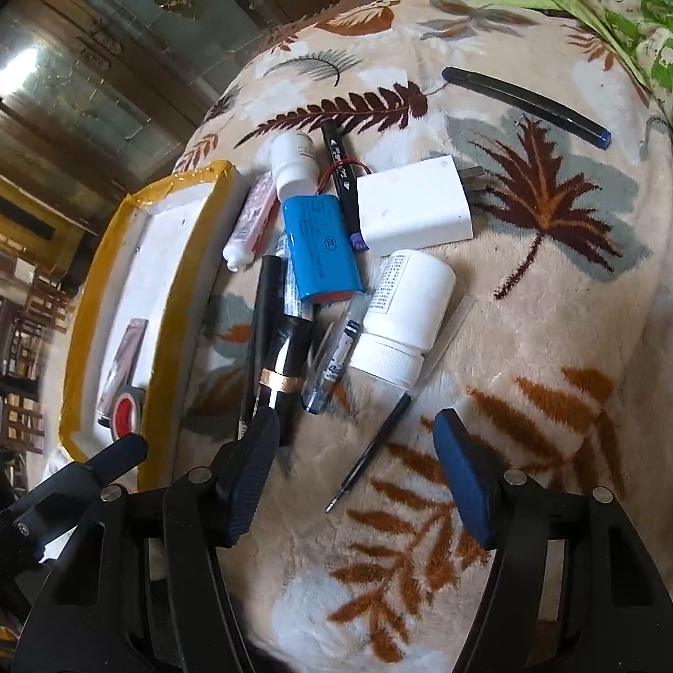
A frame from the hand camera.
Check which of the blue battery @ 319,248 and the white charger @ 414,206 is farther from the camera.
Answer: The blue battery
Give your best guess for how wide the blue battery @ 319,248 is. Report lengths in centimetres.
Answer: Approx. 3.6 cm
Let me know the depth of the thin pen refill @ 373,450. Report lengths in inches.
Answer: Approx. 5.7 in
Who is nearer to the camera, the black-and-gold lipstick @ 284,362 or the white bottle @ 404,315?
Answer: The white bottle
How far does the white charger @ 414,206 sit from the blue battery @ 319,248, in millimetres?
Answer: Approx. 56 mm
